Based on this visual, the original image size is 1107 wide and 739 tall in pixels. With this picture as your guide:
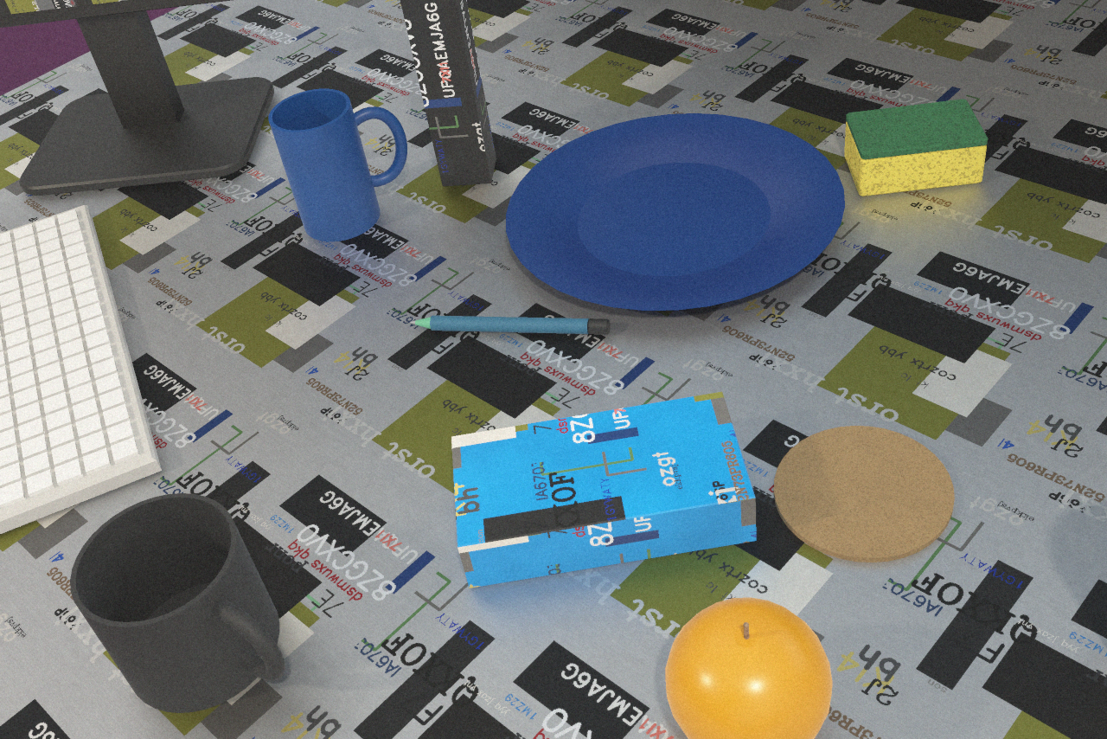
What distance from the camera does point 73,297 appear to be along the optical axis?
3.058ft

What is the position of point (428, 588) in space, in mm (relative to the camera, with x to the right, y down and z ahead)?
(-74, 129, 691)

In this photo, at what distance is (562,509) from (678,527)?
2.64 inches

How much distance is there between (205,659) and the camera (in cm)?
62.6

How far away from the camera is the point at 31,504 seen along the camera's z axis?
76.5 cm

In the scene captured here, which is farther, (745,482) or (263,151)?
(263,151)

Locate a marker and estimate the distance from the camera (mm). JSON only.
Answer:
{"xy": [515, 324], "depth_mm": 844}

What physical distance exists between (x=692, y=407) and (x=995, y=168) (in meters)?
0.381

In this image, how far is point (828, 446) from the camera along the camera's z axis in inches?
28.65

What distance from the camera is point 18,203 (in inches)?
42.41

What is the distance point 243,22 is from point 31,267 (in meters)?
0.461

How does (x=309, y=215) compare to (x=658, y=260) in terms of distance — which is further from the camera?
(x=309, y=215)

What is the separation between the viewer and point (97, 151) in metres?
1.111

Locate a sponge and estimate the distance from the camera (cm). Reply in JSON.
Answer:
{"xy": [915, 147], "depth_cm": 88.9}

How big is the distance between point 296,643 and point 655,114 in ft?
1.932

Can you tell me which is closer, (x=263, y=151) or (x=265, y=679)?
(x=265, y=679)

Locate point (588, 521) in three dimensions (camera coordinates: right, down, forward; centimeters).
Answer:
(2.0, 8.6, 66.2)

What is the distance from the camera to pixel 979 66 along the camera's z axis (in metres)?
1.040

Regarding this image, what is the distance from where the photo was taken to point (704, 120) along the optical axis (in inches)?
39.42
